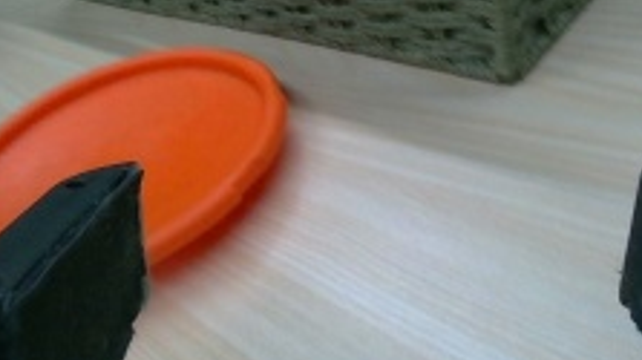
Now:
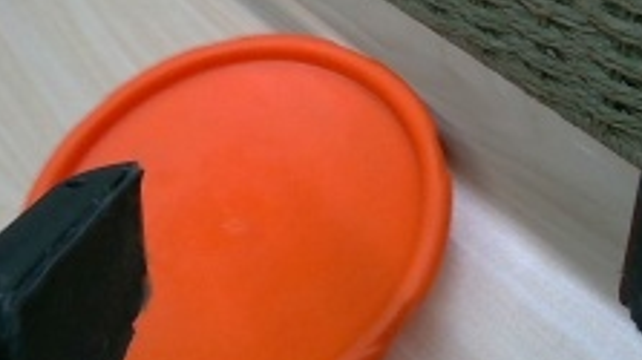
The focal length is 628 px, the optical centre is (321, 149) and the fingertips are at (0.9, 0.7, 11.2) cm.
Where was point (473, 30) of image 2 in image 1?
[293, 14]
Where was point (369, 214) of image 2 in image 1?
[229, 142]
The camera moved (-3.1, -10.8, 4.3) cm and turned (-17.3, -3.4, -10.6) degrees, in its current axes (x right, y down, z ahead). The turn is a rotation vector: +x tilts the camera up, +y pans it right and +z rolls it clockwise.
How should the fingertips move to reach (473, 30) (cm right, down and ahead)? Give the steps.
Match in image 1: (293, 14)
Lens distortion: small
Corrected for the turn = (293, 14) rotated by (17.3, 3.4, 10.6) degrees = (377, -204)
Parallax in y = -204 − 30 = -234 px
Pixels from centre = -204 − 149 = -353 px
Depth = (focal length × move down − pixels from centre × move ahead) ÷ parallax = (628 × (-10.8) − (-353) × 4.3) ÷ (-234) = (-6782.4 − (-1517.9)) ÷ (-234) = -5264.5 ÷ (-234) = 22.5 cm
Right of the camera = (x − centre x) × depth ÷ focal length = (473 − 321) × 22.5 ÷ 628 = 5.4 cm
Down from the camera = (y − centre y) × depth ÷ focal length = (30 − 149) × 22.5 ÷ 628 = -4.3 cm
From the fingertips = (right, down, depth) − fingertips = (5.4, -4.3, 22.5) − (0.9, 0.7, 11.2) = (4.5, -5.0, 11.3) cm
Between the fingers? no
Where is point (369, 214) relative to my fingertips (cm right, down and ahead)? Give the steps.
Match in image 1: (229, 142)
Lens distortion: small
Corrected for the turn = (229, 142) rotated by (17.3, 3.4, 10.6) degrees = (284, -67)
Parallax in y = -67 − 214 = -281 px
Pixels from centre = -67 − 149 = -216 px
Depth = (focal length × move down − pixels from centre × move ahead) ÷ parallax = (628 × (-10.8) − (-216) × 4.3) ÷ (-281) = (-6782.4 − (-928.8)) ÷ (-281) = -5853.6 ÷ (-281) = 20.8 cm
Right of the camera = (x − centre x) × depth ÷ focal length = (369 − 321) × 20.8 ÷ 628 = 1.6 cm
Down from the camera = (y − centre y) × depth ÷ focal length = (214 − 149) × 20.8 ÷ 628 = 2.2 cm
From the fingertips = (right, down, depth) − fingertips = (1.6, 2.2, 20.8) − (0.9, 0.7, 11.2) = (0.7, 1.5, 9.6) cm
Between the fingers? no
